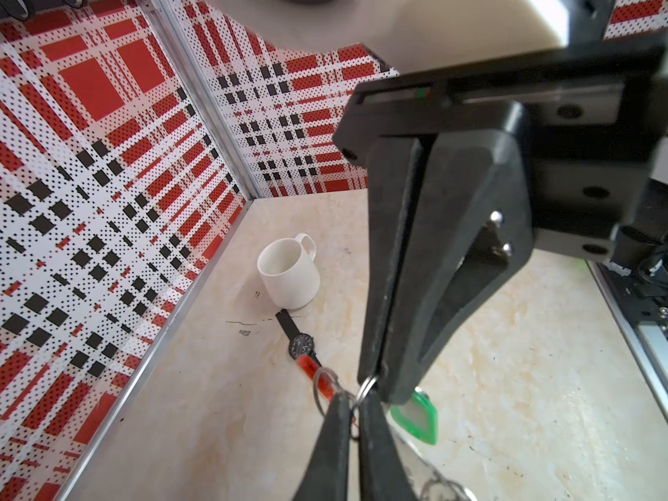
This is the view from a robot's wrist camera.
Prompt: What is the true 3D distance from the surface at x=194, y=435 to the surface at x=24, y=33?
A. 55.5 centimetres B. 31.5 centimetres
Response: A. 55.5 centimetres

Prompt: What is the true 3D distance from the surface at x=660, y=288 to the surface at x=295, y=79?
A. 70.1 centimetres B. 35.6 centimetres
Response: A. 70.1 centimetres

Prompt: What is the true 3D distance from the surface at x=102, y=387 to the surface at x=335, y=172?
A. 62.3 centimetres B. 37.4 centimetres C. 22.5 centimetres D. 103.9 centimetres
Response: A. 62.3 centimetres

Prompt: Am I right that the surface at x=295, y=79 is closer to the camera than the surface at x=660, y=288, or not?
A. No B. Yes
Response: A. No

